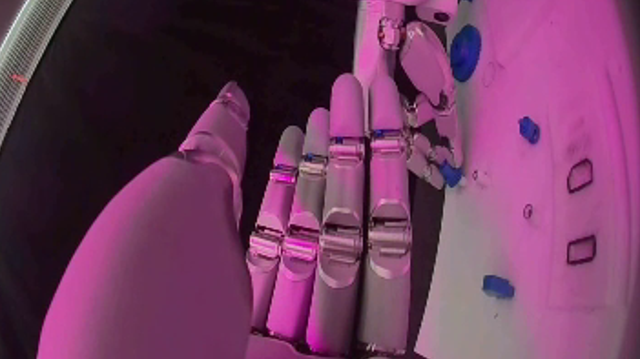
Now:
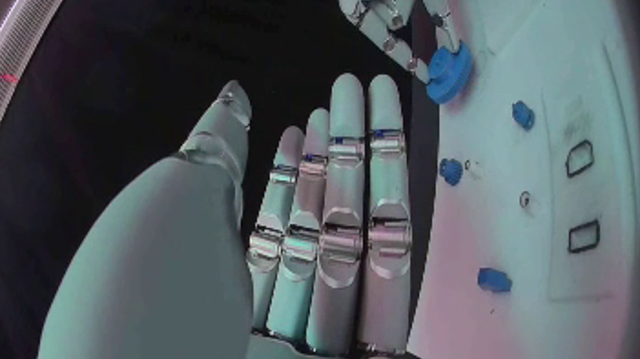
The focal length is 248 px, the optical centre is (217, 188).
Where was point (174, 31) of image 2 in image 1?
[184, 33]
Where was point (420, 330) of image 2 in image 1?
[426, 334]
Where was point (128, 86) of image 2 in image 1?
[138, 87]
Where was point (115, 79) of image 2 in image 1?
[126, 79]
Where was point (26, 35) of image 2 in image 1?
[35, 35]
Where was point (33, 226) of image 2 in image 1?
[44, 225]
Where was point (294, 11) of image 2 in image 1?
[304, 14]
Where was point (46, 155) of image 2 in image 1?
[56, 155]
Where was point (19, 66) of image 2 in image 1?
[28, 66]
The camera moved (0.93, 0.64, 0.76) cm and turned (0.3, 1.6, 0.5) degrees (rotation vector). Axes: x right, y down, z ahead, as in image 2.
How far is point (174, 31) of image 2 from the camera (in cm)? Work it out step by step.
In image 1: (184, 33)
Lens distortion: too large to triangulate
Depth by eye ≈ 82.6 cm
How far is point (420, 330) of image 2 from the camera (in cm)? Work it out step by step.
In image 1: (426, 334)
Lens distortion: too large to triangulate
Depth by eye ≈ 17.8 cm
